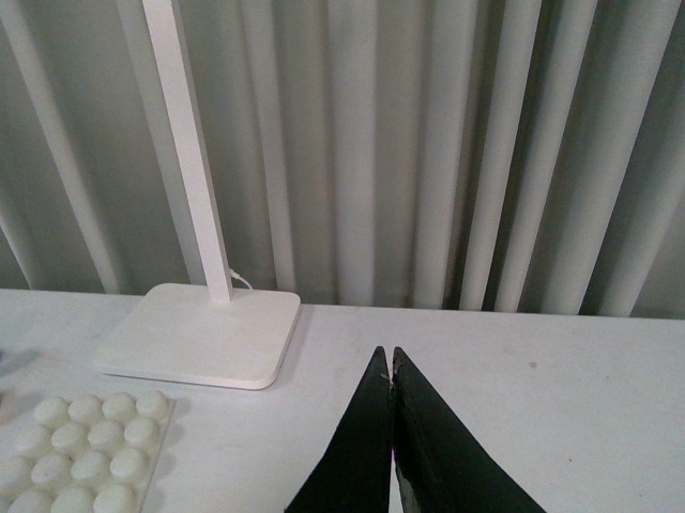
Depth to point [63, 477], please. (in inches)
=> Around 14.0 inches.
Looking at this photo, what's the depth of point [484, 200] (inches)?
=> Around 20.3 inches.
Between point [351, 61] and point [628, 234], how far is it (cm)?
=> Around 40.0 centimeters.
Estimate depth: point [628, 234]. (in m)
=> Around 0.529 meters.
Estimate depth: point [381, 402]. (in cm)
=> Around 7.9 centimeters.
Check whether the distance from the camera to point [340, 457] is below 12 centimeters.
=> Yes.
